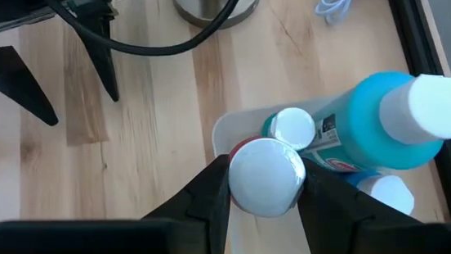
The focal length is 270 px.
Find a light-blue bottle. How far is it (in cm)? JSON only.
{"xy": [354, 146], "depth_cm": 12.7}
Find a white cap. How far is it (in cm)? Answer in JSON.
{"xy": [428, 108], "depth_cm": 10.1}
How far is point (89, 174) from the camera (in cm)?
25.1
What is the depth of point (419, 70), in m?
0.271
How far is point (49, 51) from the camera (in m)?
0.272
